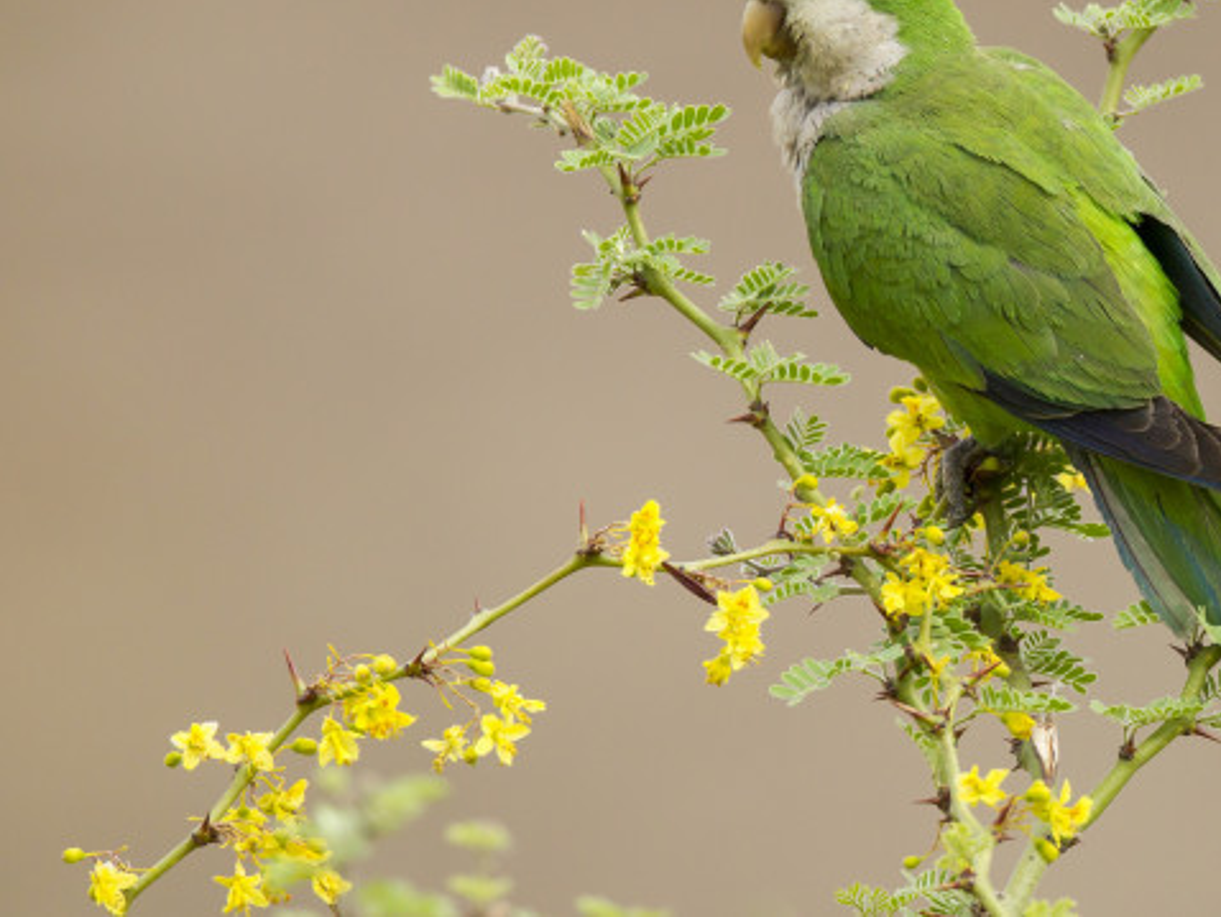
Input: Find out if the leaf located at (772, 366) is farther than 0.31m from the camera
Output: Yes.
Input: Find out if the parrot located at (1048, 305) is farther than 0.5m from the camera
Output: Yes.
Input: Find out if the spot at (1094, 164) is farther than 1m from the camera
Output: No.
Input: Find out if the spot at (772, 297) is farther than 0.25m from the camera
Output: Yes.
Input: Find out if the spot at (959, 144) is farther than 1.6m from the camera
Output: No.
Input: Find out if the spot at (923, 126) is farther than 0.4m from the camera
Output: Yes.
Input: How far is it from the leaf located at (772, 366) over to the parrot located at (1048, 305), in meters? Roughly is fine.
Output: 0.11m.
